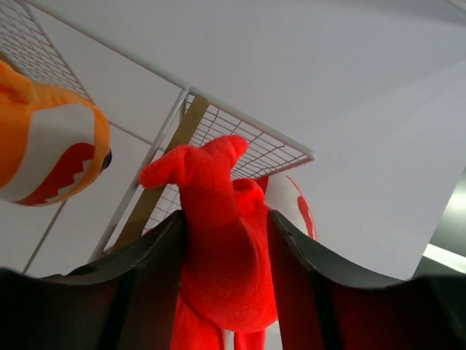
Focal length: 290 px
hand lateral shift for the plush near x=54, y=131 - 12.6 cm left
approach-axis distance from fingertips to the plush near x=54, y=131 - 7.7 cm
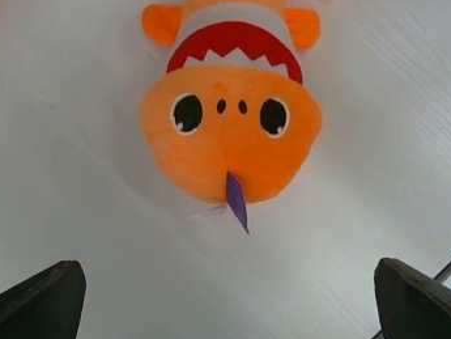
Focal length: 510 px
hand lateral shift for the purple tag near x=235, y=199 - 0.5 cm right
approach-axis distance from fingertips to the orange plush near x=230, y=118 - 14.9 cm
